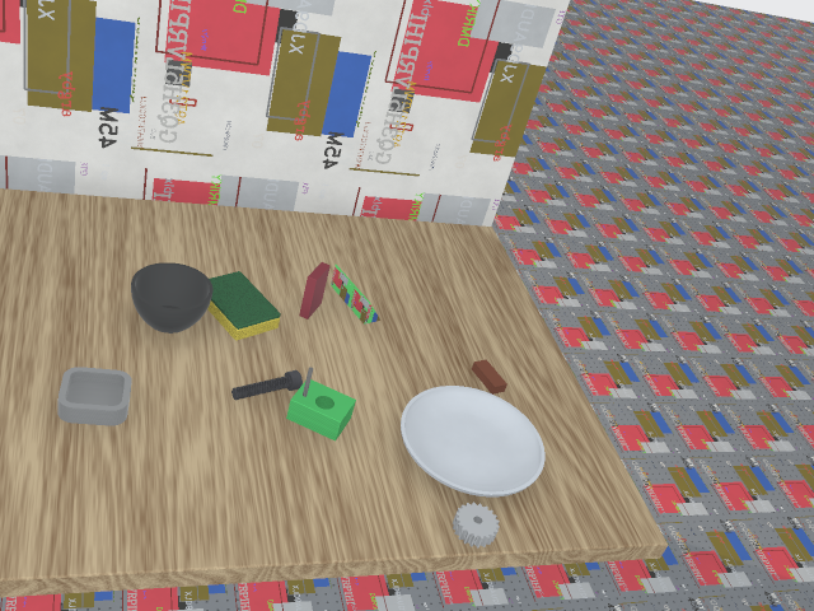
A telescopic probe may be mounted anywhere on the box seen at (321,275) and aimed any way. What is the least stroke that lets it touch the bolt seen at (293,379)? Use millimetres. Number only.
133
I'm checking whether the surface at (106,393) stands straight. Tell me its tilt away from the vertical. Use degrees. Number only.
90
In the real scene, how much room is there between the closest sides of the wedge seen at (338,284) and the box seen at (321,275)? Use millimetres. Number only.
37
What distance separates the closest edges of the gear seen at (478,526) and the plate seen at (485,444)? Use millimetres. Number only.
12
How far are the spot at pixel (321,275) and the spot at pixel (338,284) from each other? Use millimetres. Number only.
90
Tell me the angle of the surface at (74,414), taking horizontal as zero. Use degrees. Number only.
89
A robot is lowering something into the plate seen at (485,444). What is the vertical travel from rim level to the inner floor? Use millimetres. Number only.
18
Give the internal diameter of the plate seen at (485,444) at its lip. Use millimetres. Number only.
180
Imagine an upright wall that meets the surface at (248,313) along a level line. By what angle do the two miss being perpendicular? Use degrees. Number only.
0
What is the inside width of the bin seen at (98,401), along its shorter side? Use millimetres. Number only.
54
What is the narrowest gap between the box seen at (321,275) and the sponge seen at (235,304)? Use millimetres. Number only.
43
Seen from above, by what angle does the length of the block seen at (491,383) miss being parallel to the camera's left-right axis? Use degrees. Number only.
60
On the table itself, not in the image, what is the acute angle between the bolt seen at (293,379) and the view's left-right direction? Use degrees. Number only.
33
